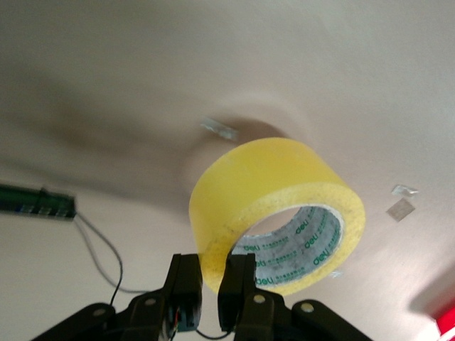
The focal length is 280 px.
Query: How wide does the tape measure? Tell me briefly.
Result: The tape is approximately 92 mm in width.
